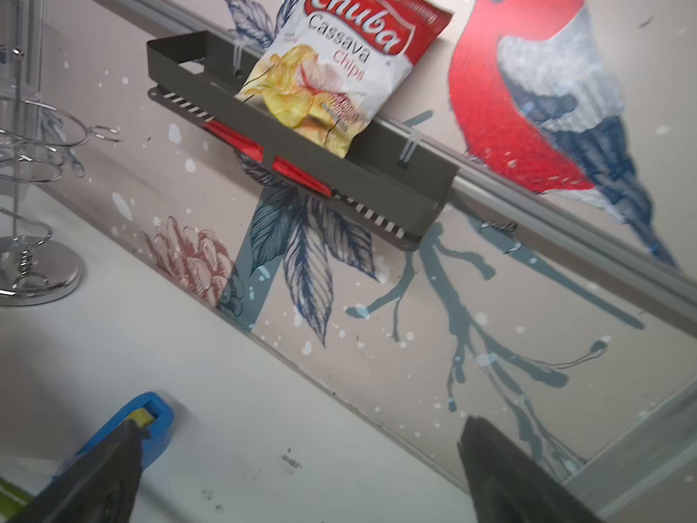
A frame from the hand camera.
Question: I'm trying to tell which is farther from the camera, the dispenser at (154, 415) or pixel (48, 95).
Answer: pixel (48, 95)

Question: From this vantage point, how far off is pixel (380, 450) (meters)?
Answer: 0.571

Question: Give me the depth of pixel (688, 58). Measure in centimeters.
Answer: 40.8

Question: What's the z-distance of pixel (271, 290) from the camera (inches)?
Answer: 24.4

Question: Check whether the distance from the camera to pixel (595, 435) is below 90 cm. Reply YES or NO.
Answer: YES

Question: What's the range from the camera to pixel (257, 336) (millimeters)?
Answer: 650

